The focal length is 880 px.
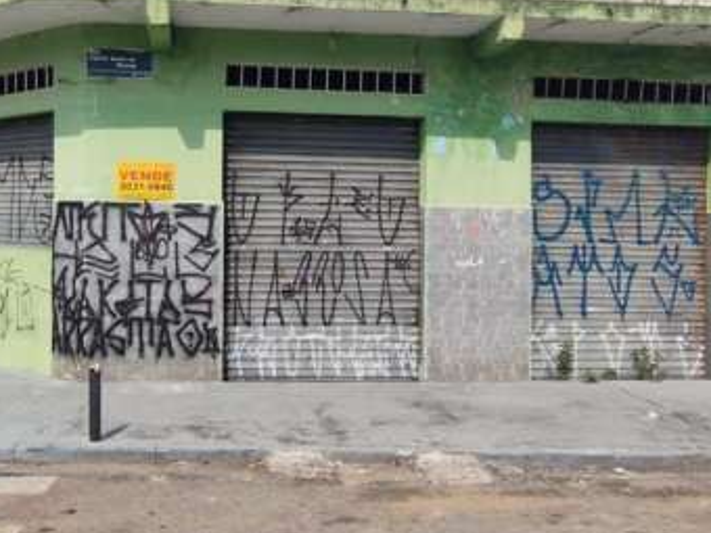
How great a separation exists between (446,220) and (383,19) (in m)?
2.53

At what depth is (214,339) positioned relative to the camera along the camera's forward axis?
33.7 feet

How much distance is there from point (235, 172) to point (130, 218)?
137 cm

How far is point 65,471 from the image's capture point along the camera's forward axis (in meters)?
7.06

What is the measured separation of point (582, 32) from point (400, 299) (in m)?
3.79

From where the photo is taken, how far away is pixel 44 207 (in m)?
10.8

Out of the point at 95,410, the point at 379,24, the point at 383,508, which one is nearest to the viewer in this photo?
the point at 383,508

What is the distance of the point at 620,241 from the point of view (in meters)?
11.4

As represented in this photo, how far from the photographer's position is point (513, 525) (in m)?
6.13

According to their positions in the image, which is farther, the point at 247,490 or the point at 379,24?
the point at 379,24

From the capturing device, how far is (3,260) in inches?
427

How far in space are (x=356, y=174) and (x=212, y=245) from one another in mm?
1990

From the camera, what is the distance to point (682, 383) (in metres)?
11.2

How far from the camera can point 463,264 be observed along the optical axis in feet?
35.4

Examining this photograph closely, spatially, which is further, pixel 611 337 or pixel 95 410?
pixel 611 337

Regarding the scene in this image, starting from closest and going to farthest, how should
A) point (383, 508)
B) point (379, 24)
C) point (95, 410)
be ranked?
point (383, 508) < point (95, 410) < point (379, 24)

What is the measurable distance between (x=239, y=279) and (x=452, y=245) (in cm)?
259

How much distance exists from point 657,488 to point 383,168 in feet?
16.5

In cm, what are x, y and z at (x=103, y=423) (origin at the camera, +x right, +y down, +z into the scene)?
(-237, 147, 822)

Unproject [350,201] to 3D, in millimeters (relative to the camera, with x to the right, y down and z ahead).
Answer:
(-76, -800, 10780)

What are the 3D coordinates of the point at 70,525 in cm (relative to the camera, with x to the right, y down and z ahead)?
(-186, 168, 572)

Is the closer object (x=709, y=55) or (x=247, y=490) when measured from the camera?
(x=247, y=490)

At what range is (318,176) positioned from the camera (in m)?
10.7
